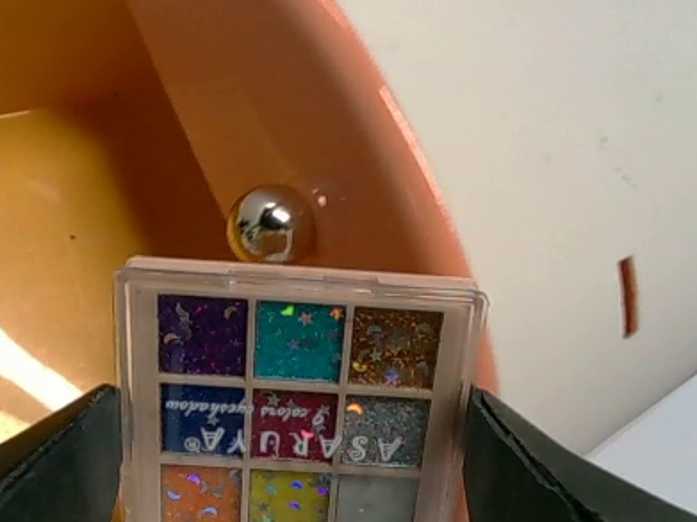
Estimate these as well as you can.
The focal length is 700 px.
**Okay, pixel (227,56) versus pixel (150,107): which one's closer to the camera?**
The closer one is pixel (227,56).

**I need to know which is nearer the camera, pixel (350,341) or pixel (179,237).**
Pixel (350,341) is closer.

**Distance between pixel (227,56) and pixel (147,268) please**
Best guess: 86 mm.

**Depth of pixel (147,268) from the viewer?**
About 131 mm.

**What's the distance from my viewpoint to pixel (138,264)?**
Close to 132 mm.

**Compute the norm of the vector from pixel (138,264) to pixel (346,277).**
The distance is about 40 mm.

